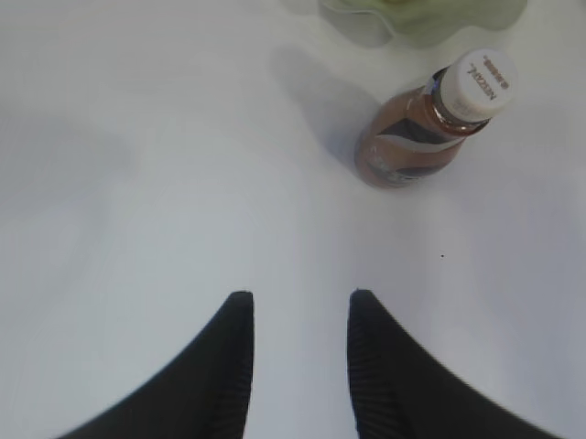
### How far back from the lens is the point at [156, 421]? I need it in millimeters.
65 millimeters from the camera.

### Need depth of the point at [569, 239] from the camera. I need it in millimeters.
I'd estimate 378 millimeters.

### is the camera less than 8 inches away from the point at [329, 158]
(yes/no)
no

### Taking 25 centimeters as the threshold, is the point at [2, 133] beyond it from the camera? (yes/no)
yes

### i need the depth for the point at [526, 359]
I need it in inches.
Roughly 14.3 inches.

